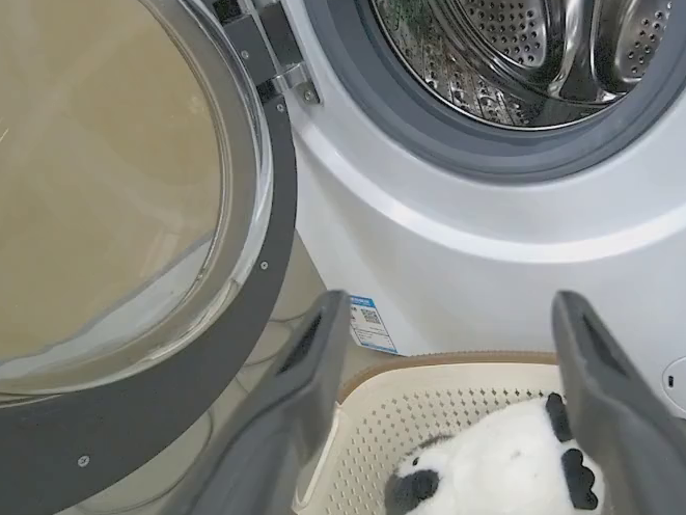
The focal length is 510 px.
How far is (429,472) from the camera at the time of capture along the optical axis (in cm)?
48.6

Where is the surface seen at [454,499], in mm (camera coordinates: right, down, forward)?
(102, 226, 457)

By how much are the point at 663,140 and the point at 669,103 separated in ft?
0.094

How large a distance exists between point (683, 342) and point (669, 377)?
5.8cm

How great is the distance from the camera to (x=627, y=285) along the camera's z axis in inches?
16.79

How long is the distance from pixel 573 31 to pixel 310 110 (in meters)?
0.414

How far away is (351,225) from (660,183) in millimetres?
341

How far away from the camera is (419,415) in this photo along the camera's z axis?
22.82 inches

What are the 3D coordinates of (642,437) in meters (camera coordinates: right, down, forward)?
(0.044, 0.027, 0.067)

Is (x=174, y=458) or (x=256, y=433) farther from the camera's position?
(x=174, y=458)

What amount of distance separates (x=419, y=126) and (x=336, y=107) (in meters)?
0.091

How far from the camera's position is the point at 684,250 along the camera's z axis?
14.72 inches

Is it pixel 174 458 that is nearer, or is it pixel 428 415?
pixel 428 415

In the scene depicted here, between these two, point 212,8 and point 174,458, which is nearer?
point 212,8

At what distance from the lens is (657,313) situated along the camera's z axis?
0.425 m

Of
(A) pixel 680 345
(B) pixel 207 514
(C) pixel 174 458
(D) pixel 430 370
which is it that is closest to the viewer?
(B) pixel 207 514

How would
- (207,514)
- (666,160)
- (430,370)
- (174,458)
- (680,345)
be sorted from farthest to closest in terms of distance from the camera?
(174,458) → (430,370) → (680,345) → (666,160) → (207,514)

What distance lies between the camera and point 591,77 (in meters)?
0.704

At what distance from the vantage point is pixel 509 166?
451 millimetres

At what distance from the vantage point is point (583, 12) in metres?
0.661

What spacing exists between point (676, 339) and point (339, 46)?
41.9 centimetres

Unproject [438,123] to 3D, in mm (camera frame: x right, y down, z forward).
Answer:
(95, -134, 504)

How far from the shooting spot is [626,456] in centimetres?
6.7
